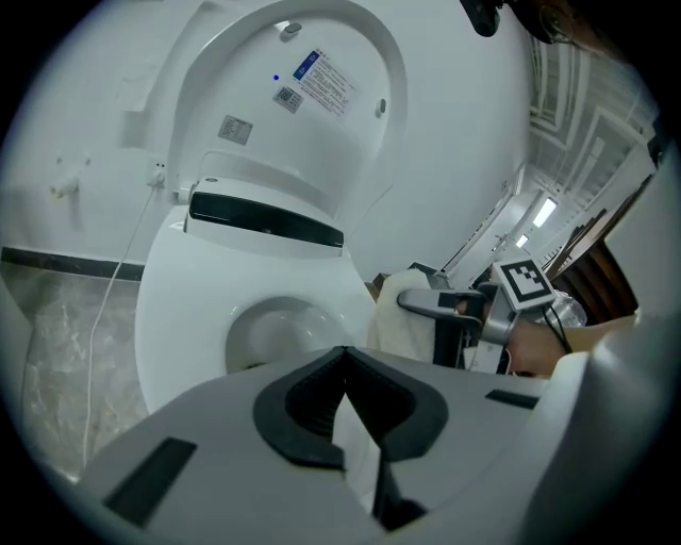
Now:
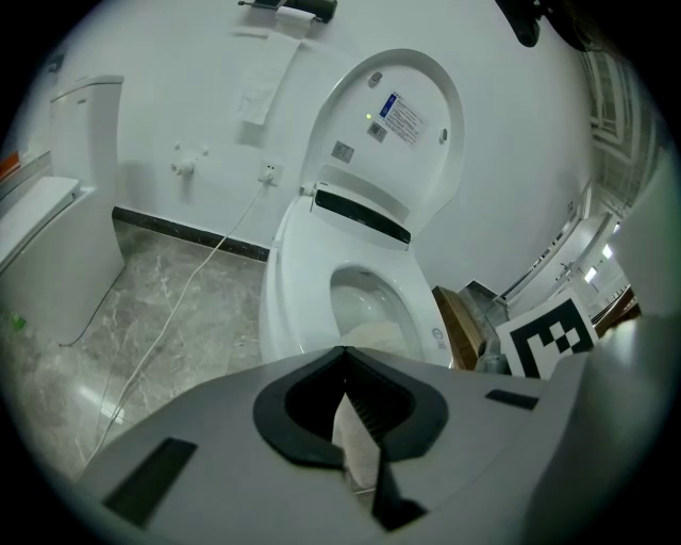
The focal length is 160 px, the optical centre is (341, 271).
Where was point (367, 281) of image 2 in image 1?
[294, 304]
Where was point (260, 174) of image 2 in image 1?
[148, 176]
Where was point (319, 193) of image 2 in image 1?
[197, 198]
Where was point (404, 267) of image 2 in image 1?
[339, 280]
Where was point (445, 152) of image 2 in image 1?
[382, 128]
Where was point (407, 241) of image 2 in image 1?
[339, 244]
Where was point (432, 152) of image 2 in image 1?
[366, 127]
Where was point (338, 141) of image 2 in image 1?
[228, 114]
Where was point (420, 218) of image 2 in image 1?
[354, 212]
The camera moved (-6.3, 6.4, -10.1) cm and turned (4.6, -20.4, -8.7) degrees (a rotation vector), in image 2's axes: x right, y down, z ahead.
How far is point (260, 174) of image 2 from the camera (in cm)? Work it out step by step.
Same point in image 1: (148, 176)
Lens distortion: too large to triangulate
Estimated depth ≈ 51.8 cm
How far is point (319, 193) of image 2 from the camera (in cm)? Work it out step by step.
Same point in image 1: (197, 198)
Lens distortion: too large to triangulate
Estimated depth ≈ 33.1 cm
